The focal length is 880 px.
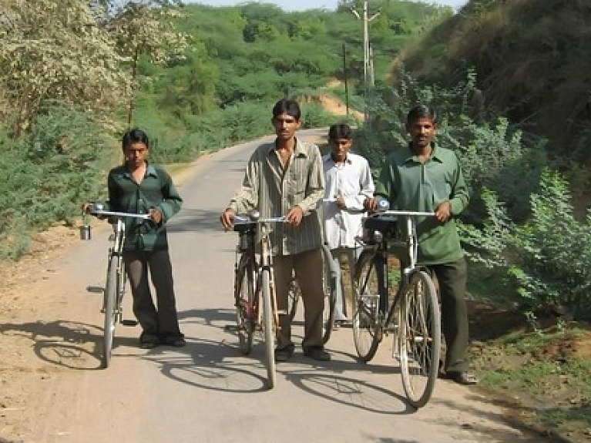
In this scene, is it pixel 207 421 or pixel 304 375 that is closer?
pixel 207 421

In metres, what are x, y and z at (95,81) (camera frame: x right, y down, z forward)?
(-4.64, -3.26, 20.53)

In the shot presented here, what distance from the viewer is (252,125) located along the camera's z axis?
71439 mm

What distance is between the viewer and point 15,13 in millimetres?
19518

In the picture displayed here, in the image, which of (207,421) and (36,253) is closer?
(207,421)

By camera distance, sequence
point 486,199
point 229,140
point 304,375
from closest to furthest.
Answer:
point 304,375
point 486,199
point 229,140

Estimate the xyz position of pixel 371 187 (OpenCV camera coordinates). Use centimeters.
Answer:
(67, -30, 771)

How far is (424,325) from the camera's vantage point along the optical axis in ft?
18.3

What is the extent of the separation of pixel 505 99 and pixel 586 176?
5032mm

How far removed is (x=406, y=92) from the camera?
18.8m

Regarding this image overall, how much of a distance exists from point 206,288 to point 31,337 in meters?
2.80

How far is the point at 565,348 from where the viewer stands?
6749 mm

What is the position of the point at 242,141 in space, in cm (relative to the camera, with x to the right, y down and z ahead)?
(-393, -593, 6531)

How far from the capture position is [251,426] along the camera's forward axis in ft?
17.3

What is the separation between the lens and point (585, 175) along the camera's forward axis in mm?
13482

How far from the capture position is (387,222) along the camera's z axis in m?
6.30

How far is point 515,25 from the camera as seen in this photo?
1915cm

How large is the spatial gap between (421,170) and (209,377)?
2.11 metres

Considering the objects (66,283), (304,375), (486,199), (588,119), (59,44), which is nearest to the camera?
(304,375)

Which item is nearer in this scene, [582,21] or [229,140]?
[582,21]

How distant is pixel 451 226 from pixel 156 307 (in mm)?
2716

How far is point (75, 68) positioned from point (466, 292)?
13127mm

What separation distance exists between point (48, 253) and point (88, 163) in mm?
4791
